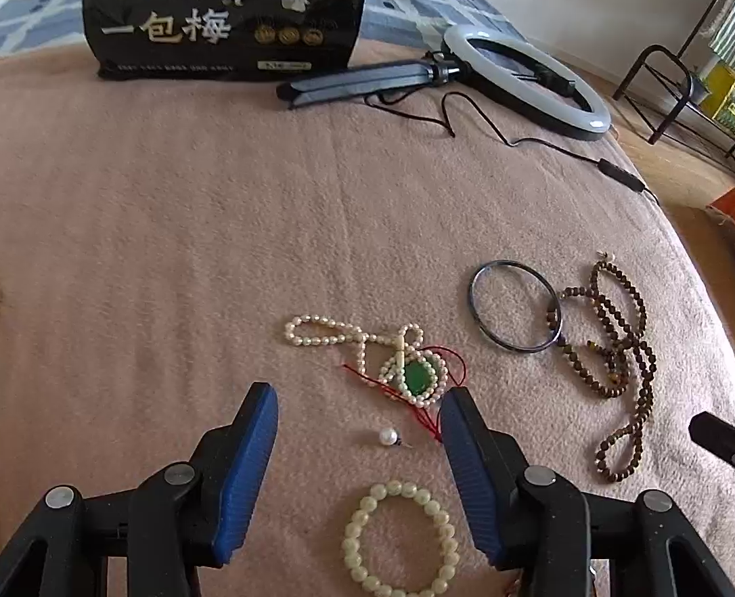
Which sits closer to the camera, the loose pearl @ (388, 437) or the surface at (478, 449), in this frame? the surface at (478, 449)
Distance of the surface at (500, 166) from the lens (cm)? 34.6 cm
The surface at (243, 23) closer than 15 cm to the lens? no
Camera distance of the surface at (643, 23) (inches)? 52.6 in
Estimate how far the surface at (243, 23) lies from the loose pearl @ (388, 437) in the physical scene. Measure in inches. 12.4 in
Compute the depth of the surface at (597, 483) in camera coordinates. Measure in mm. 213 mm
